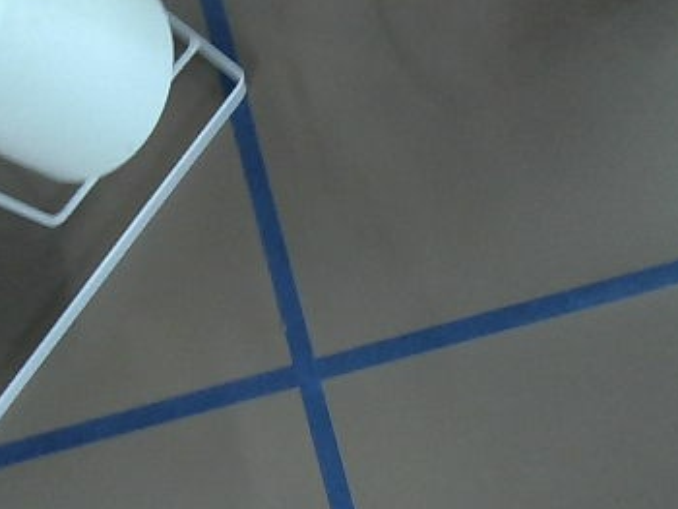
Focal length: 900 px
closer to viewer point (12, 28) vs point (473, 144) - Point (12, 28)
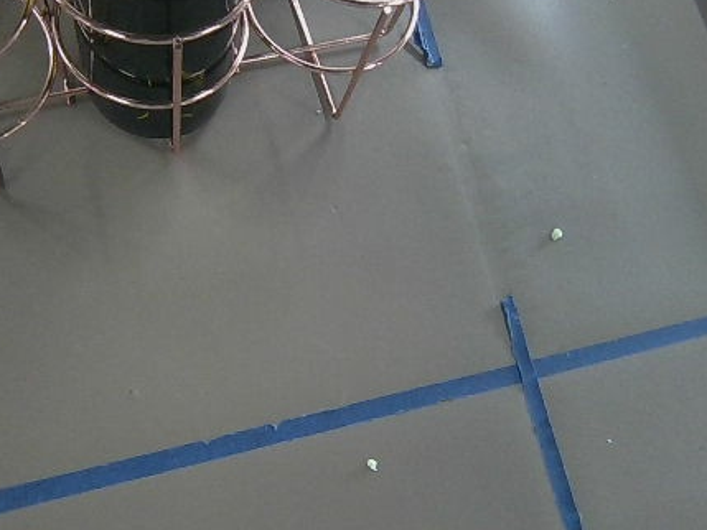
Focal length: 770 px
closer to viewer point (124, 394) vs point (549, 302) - Point (124, 394)
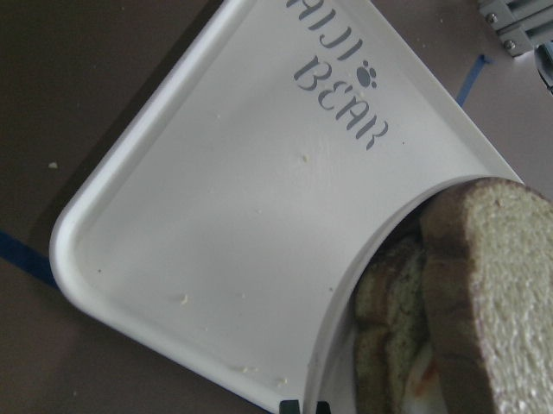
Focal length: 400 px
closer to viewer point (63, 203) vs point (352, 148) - Point (63, 203)
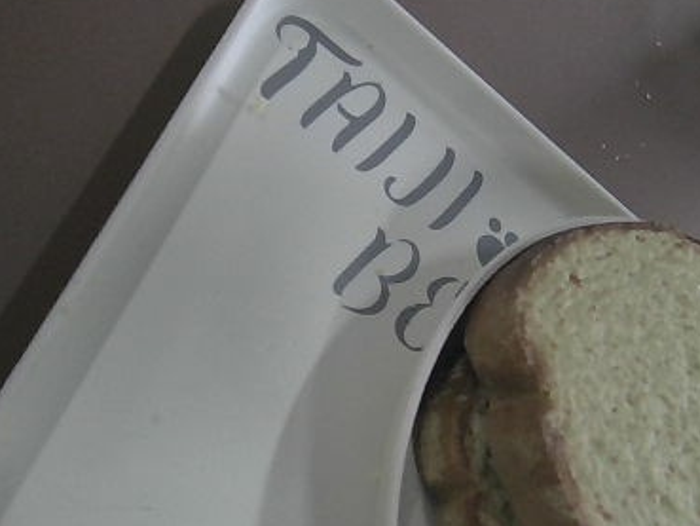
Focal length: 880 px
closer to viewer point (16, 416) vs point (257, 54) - Point (16, 416)
